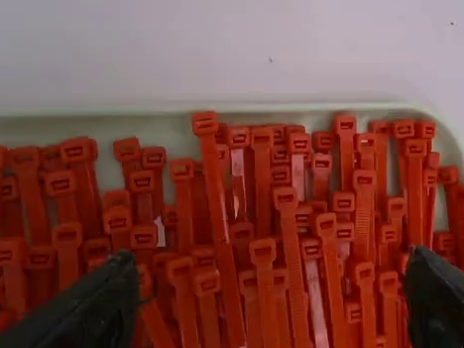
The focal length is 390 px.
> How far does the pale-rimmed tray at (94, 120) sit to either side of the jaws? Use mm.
Left by 66 mm
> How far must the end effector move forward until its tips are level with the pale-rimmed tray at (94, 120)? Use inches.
2.4 in
